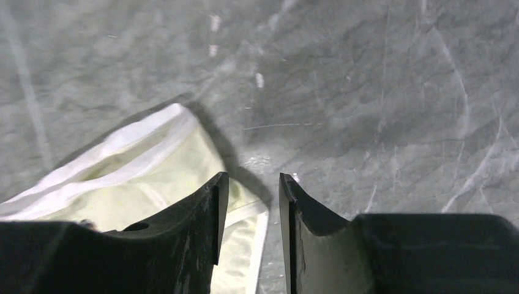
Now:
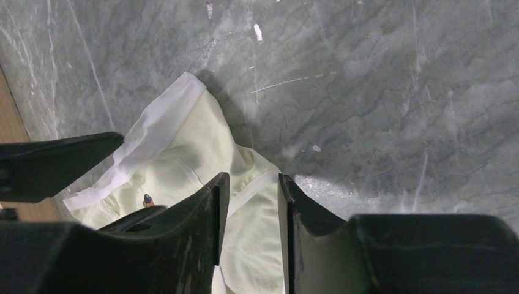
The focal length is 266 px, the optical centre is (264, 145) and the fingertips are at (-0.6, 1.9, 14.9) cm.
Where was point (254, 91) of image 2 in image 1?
[246, 128]
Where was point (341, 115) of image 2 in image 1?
[320, 155]
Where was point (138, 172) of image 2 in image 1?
[81, 196]
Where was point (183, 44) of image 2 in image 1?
[173, 74]
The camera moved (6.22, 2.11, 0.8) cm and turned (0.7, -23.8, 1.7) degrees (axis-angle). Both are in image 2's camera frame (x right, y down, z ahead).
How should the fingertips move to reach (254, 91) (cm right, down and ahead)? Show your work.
Match in image 1: (246, 128)
Lens distortion: small
Without the rotation = (246, 128) rotated by (-0.7, 23.8, -1.7) degrees = (360, 129)
Disparity in x = 360 - 254 = 106 px
Pixels from centre = 360 - 264 = 96 px
Depth = (focal length * move right - pixels from centre * move ahead) / disparity = (266 * 6.22 - 96 * 0.8) / 106 = (1654.52 - 76.8) / 106 = 1577.72 / 106 = 14.9 cm
Right of the camera = (x - centre x) * depth / focal length = (254 - 264) * 14.9 / 266 = -0.6 cm
Down from the camera = (y - centre y) * depth / focal length = (91 - 145) * 14.9 / 266 = -3.0 cm
From the fingertips = (right, down, depth) - fingertips = (-0.6, -3.0, 14.9) - (-0.6, 1.9, 14.9) = (0.0, -4.9, 0.0) cm
Between the fingers? no
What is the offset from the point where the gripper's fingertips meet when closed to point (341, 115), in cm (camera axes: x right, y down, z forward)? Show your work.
Match in image 1: (320, 155)
Lens distortion: small
Without the rotation = (320, 155) rotated by (-0.7, 23.8, -1.7) degrees = (456, 157)
Disparity in x = 456 - 341 = 115 px
Pixels from centre = 456 - 264 = 192 px
Depth = (focal length * move right - pixels from centre * move ahead) / disparity = (266 * 6.22 - 192 * 0.8) / 115 = (1654.52 - 153.6) / 115 = 1500.92 / 115 = 13.1 cm
Right of the camera = (x - centre x) * depth / focal length = (341 - 264) * 13.1 / 266 = 3.8 cm
Down from the camera = (y - centre y) * depth / focal length = (115 - 145) * 13.1 / 266 = -1.5 cm
From the fingertips = (right, down, depth) - fingertips = (3.8, -1.5, 13.1) - (-0.6, 1.9, 14.9) = (4.4, -3.4, -1.8) cm
Between the fingers? no
